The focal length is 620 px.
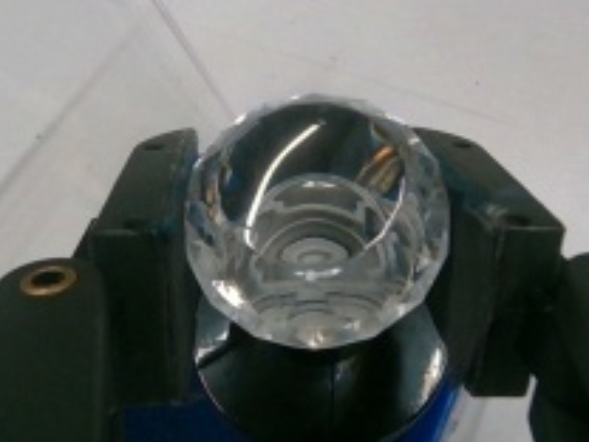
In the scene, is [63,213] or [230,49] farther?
[230,49]

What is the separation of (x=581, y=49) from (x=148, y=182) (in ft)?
0.619

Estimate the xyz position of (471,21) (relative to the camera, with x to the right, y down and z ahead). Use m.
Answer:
(0.065, -0.074, 0.229)

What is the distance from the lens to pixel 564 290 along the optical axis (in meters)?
0.076

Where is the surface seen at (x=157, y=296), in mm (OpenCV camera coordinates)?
(-18, 10, 79)

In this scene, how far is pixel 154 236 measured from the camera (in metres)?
0.076

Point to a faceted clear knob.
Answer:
(315, 222)

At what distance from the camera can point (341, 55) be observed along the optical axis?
22.5cm

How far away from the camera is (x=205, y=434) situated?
0.149m

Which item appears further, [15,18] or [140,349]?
[15,18]

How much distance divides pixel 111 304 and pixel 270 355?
1.39 inches

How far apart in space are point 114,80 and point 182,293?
0.163m

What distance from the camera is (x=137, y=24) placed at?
9.42 inches

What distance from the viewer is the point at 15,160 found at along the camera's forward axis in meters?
0.210

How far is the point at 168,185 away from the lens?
86mm

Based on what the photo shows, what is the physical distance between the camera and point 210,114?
21.5 cm

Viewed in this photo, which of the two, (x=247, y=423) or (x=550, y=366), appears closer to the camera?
(x=550, y=366)

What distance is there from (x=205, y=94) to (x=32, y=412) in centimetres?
17.6
